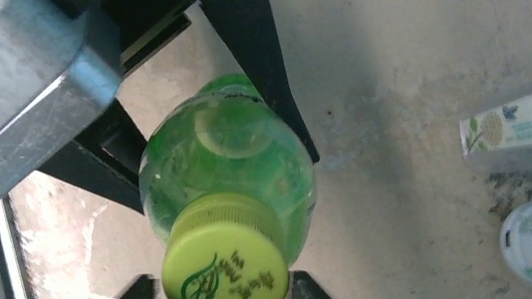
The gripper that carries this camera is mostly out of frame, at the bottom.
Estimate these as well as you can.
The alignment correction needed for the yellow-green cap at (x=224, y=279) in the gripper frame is 0.0 cm to the right and 1.2 cm up.
